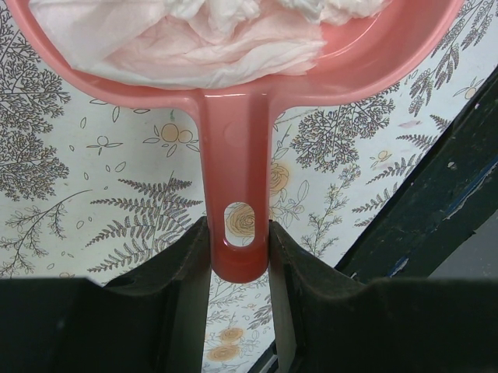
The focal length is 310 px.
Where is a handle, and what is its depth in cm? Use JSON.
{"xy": [234, 128], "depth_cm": 10.9}
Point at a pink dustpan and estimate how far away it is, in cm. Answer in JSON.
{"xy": [370, 54], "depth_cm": 10.6}
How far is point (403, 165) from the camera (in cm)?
24.8
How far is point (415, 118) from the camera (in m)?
0.22
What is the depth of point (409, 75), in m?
0.20
